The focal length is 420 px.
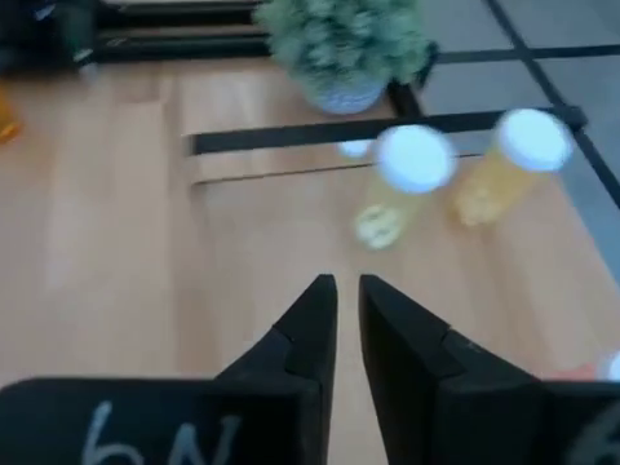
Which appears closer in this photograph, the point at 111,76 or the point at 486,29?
the point at 111,76

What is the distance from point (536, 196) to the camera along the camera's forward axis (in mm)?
230

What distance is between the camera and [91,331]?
1.000ft

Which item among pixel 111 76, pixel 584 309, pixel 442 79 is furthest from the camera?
pixel 442 79

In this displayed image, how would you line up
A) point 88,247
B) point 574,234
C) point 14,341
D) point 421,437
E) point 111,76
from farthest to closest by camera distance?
point 111,76 > point 88,247 > point 14,341 > point 574,234 > point 421,437

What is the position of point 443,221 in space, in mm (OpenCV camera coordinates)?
(68, -6, 214)

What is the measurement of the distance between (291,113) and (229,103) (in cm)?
6.5

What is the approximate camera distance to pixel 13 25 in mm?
388

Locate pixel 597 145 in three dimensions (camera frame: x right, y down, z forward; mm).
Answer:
(1171, -355, 1697)

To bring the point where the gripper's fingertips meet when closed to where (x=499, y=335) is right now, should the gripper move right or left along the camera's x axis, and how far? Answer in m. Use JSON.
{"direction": "right", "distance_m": 0.077}

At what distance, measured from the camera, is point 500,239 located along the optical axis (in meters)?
0.213

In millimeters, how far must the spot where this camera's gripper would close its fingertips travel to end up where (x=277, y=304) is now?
75

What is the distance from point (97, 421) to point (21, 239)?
36.7cm

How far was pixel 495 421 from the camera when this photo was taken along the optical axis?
0.144 ft

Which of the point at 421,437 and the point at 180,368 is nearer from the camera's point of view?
the point at 421,437

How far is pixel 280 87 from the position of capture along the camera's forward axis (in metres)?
0.448

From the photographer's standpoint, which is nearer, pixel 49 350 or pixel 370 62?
pixel 49 350

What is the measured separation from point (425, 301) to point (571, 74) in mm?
2194

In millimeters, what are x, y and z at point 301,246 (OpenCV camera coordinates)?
(-4, 6, 195)

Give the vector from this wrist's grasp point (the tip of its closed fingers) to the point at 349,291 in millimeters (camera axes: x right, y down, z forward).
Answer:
(9, 8, 79)

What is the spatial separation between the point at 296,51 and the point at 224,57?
0.447 ft

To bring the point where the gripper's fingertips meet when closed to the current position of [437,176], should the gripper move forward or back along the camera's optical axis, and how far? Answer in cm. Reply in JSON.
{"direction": "forward", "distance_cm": 4.5}

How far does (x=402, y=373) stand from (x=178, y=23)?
0.499 meters

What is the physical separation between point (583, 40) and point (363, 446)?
8.327 ft

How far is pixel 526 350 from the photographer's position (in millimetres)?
186

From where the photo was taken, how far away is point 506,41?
196.1 centimetres

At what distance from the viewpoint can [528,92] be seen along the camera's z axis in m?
1.788
